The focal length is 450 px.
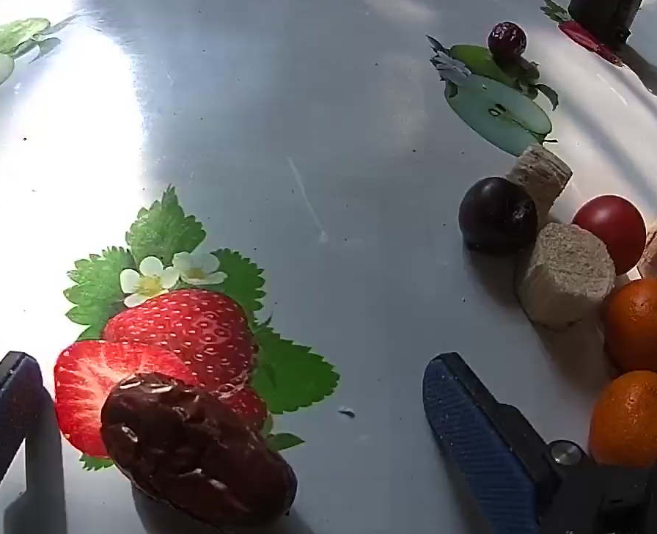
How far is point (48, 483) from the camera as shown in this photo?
0.288ft

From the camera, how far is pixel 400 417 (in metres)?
0.12

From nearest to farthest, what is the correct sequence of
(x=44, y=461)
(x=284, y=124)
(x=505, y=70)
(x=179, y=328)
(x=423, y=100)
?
(x=44, y=461) → (x=179, y=328) → (x=284, y=124) → (x=423, y=100) → (x=505, y=70)

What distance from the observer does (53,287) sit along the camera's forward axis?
0.11m

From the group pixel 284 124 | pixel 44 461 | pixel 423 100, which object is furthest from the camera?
pixel 423 100

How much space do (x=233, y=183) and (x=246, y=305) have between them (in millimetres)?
45

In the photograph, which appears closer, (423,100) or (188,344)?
(188,344)

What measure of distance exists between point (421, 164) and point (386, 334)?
0.234 ft

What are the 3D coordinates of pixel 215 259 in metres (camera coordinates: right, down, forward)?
(-0.033, -0.002, 0.130)

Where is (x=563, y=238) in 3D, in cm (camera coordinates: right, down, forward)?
(7.7, -0.7, 13.1)

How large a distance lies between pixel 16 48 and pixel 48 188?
0.12 m

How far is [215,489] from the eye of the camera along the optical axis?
78 millimetres

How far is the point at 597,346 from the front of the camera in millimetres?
138

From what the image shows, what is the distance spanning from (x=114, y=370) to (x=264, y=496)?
5.5cm

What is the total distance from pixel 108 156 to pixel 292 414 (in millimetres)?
108

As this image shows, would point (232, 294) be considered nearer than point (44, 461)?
No

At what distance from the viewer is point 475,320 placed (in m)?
0.14

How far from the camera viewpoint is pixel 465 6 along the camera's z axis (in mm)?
259

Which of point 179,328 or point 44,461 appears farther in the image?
point 179,328

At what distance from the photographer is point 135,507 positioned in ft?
0.30

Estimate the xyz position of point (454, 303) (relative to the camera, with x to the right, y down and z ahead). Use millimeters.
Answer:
(39, 12, 137)

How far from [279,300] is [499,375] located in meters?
0.07

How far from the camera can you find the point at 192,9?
0.669 feet
